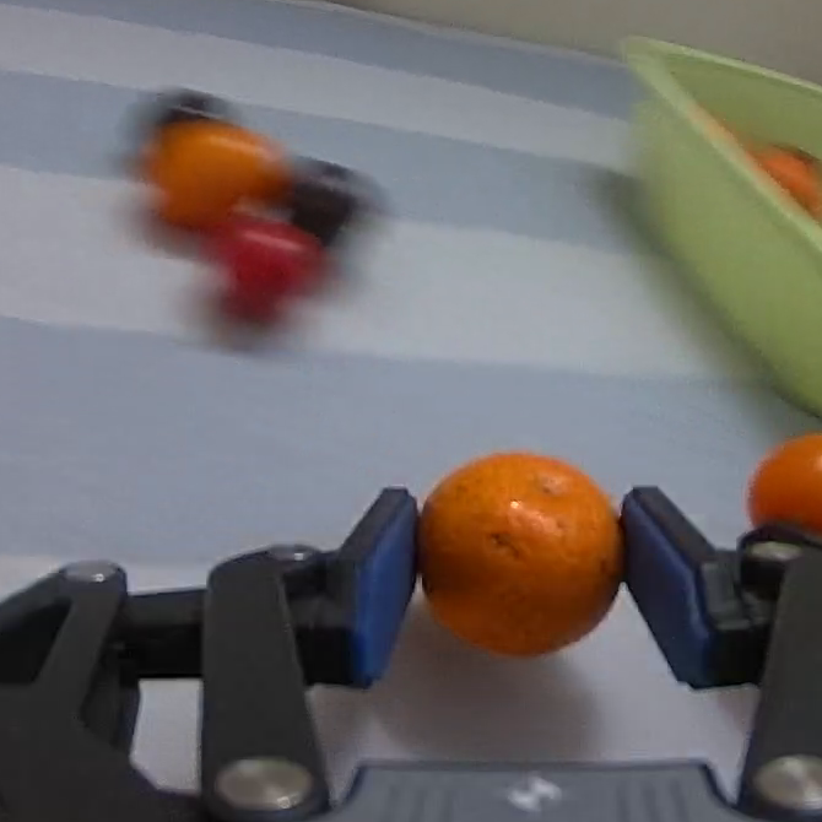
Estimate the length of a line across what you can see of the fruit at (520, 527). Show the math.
True size ~ 3.2 cm
Endpoints: (520, 452), (520, 655)
Size in the image = 655 - 452 = 203 px
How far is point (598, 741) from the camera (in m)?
0.160
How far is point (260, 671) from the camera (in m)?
0.075
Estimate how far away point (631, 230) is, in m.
0.326
